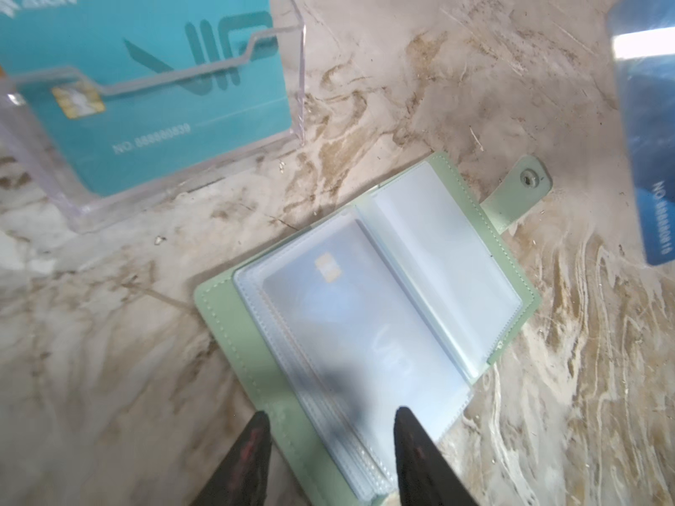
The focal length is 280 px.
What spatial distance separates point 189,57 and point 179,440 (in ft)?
0.416

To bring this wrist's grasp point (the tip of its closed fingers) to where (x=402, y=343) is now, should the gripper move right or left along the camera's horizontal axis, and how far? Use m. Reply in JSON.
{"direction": "right", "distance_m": 0.031}

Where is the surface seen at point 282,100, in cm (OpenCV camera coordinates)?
(-2.6, -6.4, 13.3)

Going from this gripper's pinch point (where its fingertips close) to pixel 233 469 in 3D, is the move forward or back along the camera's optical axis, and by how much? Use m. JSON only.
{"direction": "back", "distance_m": 0.024}

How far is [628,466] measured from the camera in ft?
0.535

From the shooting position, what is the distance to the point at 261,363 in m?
0.109

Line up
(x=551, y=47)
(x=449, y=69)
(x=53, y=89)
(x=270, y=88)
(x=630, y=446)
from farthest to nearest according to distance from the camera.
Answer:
1. (x=551, y=47)
2. (x=449, y=69)
3. (x=630, y=446)
4. (x=270, y=88)
5. (x=53, y=89)

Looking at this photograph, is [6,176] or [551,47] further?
[551,47]

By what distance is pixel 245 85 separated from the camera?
4.73 inches

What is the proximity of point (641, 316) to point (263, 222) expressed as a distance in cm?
27.3

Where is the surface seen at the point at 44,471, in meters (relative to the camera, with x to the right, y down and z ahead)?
(-0.089, 0.062, 0.081)

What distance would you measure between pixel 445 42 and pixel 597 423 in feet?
0.859

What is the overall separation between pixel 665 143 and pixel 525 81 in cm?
20.1

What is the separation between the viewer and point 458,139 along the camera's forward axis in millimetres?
199

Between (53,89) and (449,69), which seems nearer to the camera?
(53,89)

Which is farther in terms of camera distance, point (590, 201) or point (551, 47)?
point (551, 47)

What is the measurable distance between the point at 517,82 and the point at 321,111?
191 mm

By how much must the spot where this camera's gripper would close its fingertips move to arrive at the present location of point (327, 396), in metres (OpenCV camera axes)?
(-0.001, -0.003, 0.016)

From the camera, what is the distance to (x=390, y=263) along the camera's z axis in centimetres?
13.3

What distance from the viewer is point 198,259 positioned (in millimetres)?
116

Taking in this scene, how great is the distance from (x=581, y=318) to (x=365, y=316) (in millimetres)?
161

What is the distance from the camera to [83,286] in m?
0.100

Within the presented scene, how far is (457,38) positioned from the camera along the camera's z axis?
0.238 m

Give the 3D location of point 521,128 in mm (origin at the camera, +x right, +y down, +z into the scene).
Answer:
(143, -90, 230)

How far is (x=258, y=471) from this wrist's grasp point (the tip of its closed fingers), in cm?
2.4

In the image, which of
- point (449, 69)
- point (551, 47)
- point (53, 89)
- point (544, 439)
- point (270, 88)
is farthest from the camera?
point (551, 47)

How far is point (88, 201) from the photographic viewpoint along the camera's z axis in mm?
103
